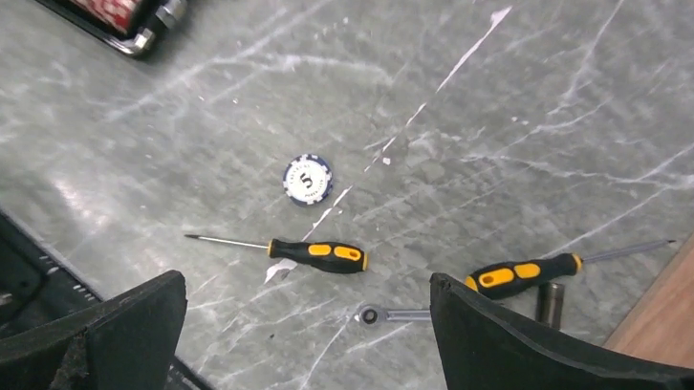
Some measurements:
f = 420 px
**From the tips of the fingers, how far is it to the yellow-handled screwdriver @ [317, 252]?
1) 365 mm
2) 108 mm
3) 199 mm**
3

